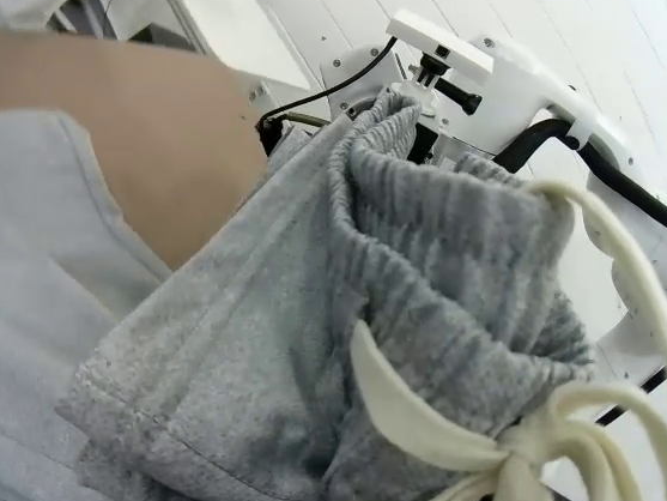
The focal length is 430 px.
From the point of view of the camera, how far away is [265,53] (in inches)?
39.86

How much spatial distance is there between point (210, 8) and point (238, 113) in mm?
343

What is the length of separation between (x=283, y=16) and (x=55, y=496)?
1.65m

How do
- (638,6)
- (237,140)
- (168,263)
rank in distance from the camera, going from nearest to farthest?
1. (168,263)
2. (237,140)
3. (638,6)

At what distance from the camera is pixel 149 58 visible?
1.758 feet

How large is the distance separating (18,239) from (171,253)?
0.560 feet

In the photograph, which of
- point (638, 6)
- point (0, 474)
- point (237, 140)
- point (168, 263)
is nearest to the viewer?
point (0, 474)

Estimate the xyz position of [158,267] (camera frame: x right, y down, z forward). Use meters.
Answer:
(-0.166, 0.016, 0.389)

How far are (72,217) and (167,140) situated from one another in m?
0.20

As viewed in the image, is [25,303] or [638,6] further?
[638,6]

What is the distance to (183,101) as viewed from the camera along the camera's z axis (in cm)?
57.2

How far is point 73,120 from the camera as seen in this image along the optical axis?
1.186 ft

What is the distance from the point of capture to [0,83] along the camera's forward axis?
0.29 meters

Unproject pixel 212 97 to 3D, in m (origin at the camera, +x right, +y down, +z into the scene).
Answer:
(-0.196, -0.250, 0.658)

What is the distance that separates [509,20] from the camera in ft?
4.45

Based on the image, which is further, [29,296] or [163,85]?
[163,85]

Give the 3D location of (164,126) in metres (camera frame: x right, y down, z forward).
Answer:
(-0.213, -0.157, 0.505)

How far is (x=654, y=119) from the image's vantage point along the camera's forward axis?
1.32 m

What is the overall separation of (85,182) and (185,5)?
1.916ft

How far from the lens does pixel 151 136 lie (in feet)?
1.55

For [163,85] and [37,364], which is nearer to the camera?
[37,364]

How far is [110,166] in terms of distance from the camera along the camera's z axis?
39.2cm

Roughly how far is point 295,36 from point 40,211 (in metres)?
1.43
